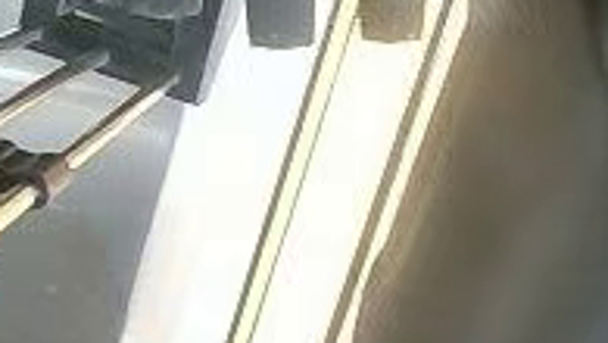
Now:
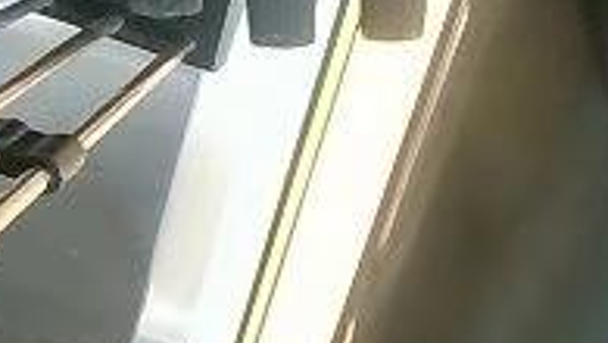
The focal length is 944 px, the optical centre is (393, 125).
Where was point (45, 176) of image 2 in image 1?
[33, 191]
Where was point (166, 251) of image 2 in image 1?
[145, 285]
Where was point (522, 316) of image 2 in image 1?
on the gripper
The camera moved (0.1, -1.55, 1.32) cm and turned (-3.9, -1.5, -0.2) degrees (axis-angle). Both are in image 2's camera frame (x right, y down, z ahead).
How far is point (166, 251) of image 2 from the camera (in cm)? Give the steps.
Match in image 1: (145, 285)
Lens distortion: small
With the camera's turn undone = (145, 285) rotated by (3.9, 1.5, 0.2) degrees = (173, 218)
Shift in y = 218 - 251 = -33 px
Pixels from centre = 218 - 125 = 93 px
Depth = (focal length · move down - pixels from centre · move ahead) / shift = (944 · (-1.55) - 93 · 1.32) / (-33) = (-1463.2 - 122.76) / (-33) = -1585.96 / (-33) = 48.1 cm
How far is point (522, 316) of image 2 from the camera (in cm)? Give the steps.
Match in image 1: it moves with the camera, so can't triangulate
Depth ≈ 5.0 cm
